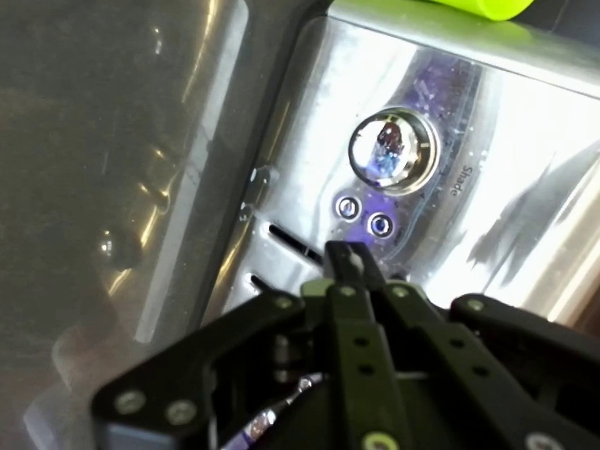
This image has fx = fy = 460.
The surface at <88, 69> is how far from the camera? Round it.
Approx. 0.20 m.

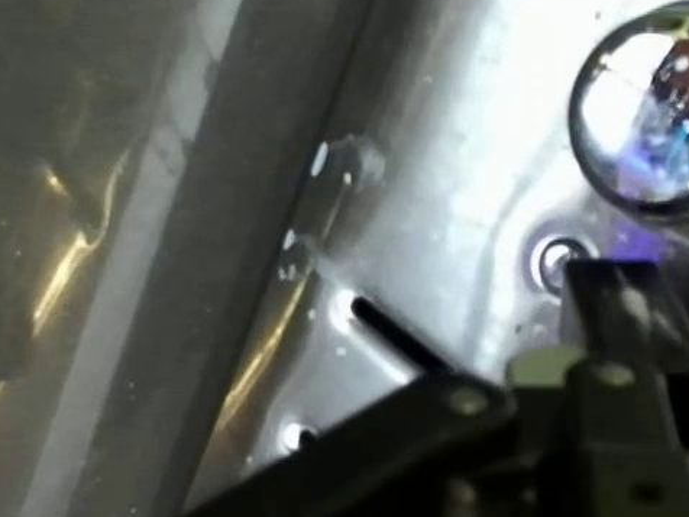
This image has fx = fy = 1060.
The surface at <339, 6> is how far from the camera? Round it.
Approx. 0.24 m.

